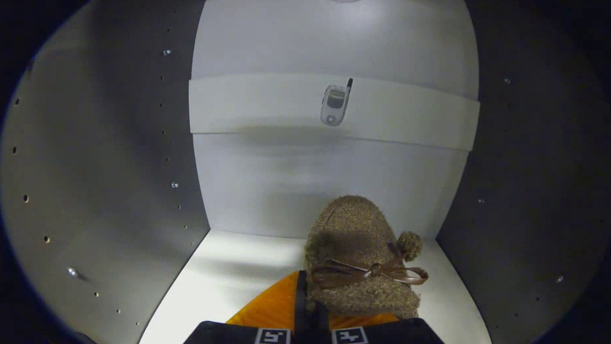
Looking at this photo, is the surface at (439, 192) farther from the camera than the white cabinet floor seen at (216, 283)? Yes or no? Yes
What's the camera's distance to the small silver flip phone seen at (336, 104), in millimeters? 205 mm from the camera.
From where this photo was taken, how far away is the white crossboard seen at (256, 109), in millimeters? It's 211 mm away.
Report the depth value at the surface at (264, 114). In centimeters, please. About 21.3 cm.
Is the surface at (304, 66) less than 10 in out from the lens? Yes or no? Yes
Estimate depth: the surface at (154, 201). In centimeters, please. The surface at (154, 201) sits about 16.7 cm away.
